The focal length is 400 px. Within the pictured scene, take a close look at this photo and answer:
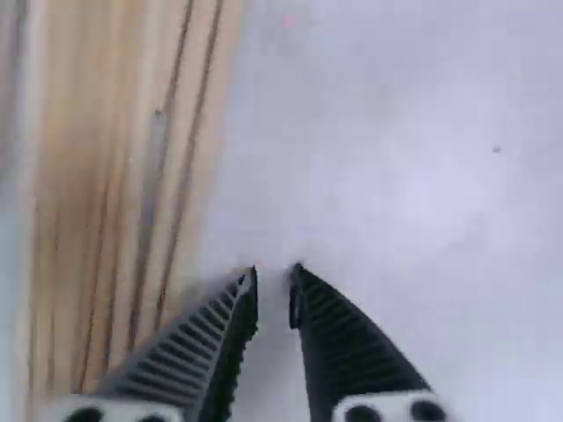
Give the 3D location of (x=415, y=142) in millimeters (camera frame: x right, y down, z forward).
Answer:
(37, -19, 110)

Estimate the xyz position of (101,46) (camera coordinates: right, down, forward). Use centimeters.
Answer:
(-4.6, -4.3, 10.3)

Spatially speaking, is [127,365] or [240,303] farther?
[240,303]

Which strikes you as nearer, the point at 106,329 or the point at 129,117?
the point at 129,117

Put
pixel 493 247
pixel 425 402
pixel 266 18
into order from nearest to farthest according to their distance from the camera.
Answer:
pixel 425 402
pixel 266 18
pixel 493 247

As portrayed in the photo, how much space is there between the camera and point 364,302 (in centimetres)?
13.1

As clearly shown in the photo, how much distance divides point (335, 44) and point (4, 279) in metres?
0.126

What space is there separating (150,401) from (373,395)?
0.145ft

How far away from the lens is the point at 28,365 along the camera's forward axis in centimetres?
14.3

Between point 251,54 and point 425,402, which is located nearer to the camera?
point 425,402

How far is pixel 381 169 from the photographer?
0.114 metres

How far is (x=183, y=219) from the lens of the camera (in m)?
0.120

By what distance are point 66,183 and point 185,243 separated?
0.038m

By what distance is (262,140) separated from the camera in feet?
0.367

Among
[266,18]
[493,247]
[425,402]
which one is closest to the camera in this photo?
[425,402]

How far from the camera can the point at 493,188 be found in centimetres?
11.4

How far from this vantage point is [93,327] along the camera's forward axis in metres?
0.136

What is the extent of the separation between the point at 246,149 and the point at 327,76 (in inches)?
1.16

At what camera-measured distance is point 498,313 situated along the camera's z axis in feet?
0.425

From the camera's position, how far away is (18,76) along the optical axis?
0.106m

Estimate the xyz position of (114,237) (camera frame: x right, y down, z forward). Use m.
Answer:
(-0.052, 0.008, 0.123)

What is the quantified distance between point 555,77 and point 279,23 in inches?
2.83

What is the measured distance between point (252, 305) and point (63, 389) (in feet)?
0.277
